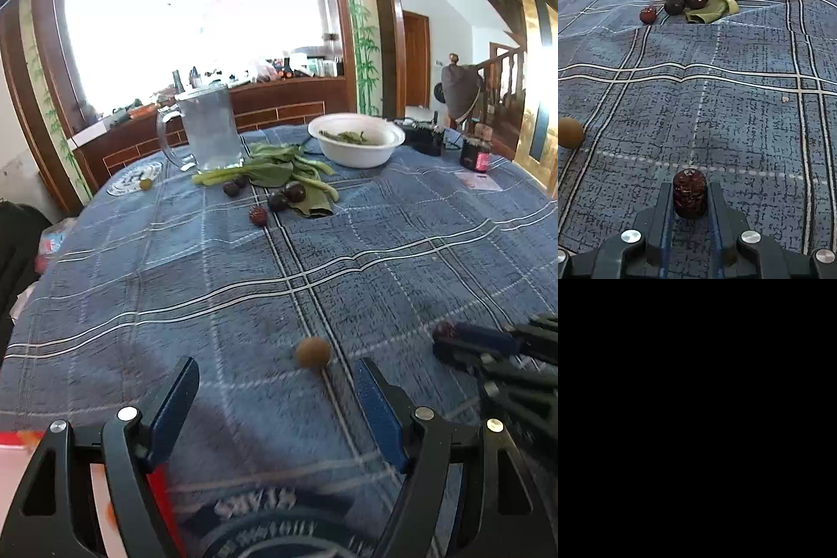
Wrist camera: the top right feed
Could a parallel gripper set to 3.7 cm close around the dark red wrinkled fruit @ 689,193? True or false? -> true
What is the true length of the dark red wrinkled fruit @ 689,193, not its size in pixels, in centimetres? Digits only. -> 2.6
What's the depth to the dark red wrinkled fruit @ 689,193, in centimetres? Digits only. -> 11.5
